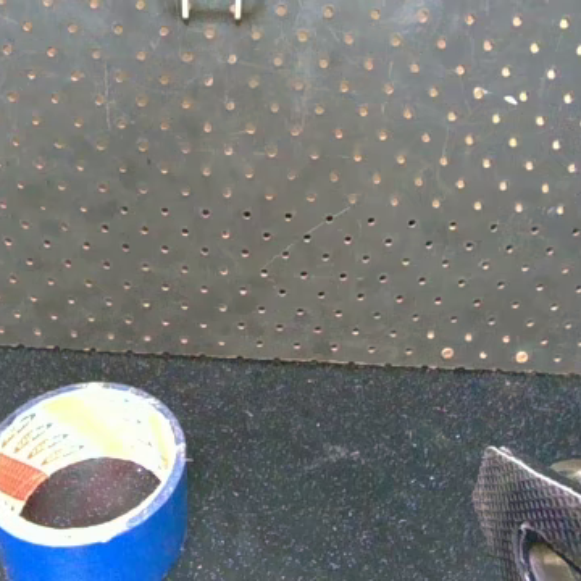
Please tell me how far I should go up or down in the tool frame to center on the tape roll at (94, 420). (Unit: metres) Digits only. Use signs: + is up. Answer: -0.114
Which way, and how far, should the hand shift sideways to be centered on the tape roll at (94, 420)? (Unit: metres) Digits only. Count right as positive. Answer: -0.077
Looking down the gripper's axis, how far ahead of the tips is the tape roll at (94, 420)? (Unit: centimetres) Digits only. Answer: 13.7
